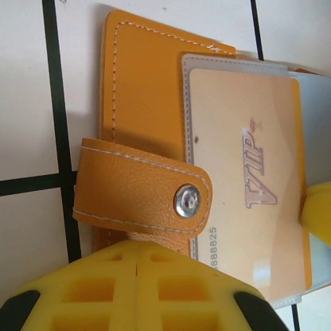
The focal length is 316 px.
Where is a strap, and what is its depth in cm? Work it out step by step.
Location: (130, 192)
Opposite edges: (136, 232), (150, 153)
Apparent size = √((150 - 136)² + (232 - 153)²) = 80 px
True size ≈ 2.0 cm
Depth = focal length · true size / apparent size = 316 · 2.0 / 80 = 7.9 cm
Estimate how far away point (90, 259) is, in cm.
7.8
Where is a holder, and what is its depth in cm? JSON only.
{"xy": [141, 83], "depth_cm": 10.0}
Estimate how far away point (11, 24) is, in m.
0.086
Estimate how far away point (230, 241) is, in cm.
11.0
